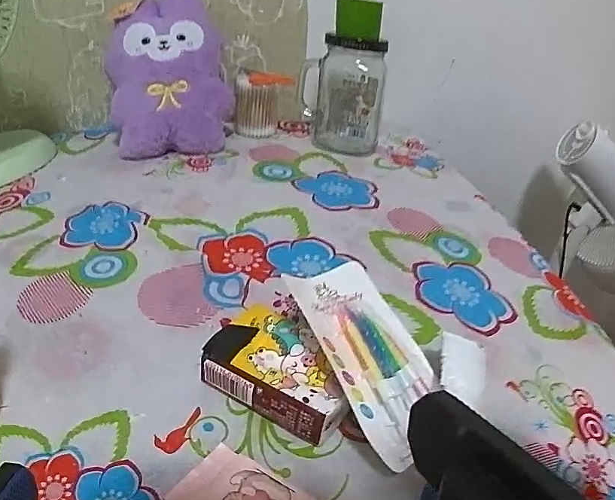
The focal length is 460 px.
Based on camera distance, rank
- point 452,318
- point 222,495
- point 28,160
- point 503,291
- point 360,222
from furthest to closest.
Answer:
1. point 28,160
2. point 360,222
3. point 503,291
4. point 452,318
5. point 222,495

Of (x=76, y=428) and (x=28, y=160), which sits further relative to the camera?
(x=28, y=160)

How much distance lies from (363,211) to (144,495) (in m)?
0.311

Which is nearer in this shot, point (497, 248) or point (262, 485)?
point (262, 485)

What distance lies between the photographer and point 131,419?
8.03 inches

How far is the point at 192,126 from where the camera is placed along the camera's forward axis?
483mm

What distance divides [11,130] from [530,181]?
2.841 ft

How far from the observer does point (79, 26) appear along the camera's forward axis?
508 mm

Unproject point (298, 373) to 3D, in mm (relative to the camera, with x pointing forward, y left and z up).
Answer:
(216, 4, -59)

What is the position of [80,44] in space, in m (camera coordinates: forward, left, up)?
(0.520, 0.281, 0.288)

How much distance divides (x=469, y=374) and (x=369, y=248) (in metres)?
0.156

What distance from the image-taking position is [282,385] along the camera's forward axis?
206mm

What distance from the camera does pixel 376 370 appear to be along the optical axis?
215 mm

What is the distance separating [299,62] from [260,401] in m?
0.522

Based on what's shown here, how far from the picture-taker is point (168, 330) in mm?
260

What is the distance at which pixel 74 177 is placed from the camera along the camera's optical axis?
0.441 m

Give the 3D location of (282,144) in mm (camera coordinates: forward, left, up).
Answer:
(551, 27, 127)

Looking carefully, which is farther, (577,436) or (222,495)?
(577,436)

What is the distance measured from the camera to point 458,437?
0.259ft

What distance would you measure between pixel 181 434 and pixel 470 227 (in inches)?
13.01

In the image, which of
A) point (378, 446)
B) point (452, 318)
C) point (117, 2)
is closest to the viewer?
point (378, 446)

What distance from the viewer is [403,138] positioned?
2.093 ft

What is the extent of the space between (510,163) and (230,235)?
24.07 inches
